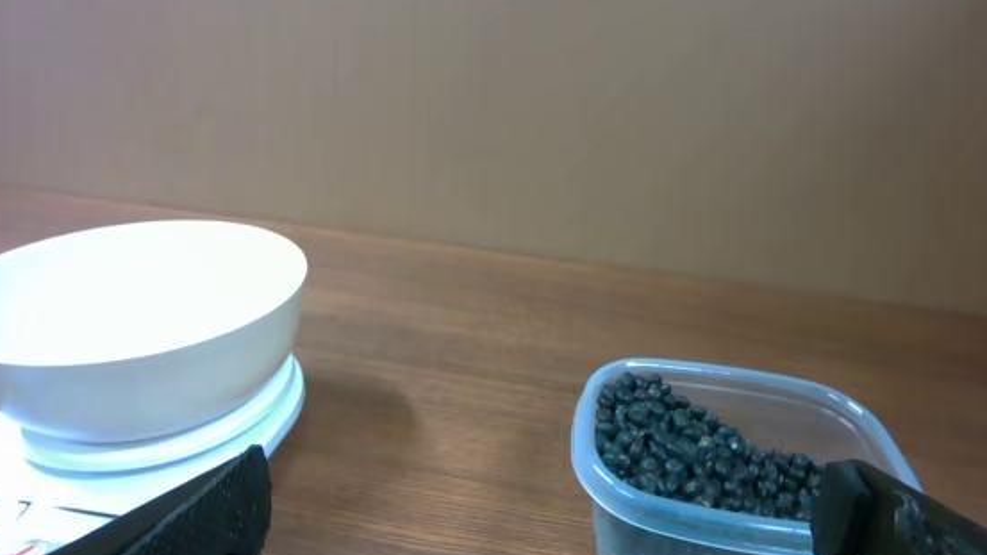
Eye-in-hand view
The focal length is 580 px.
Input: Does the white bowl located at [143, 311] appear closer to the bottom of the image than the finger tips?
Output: no
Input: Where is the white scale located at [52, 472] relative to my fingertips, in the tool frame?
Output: left: 24.7 cm, down: 13.5 cm, forward: 14.2 cm
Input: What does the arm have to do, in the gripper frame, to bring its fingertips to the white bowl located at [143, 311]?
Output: left: 26.4 cm, down: 10.3 cm, forward: 25.1 cm
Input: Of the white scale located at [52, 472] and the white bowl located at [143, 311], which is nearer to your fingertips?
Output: white scale
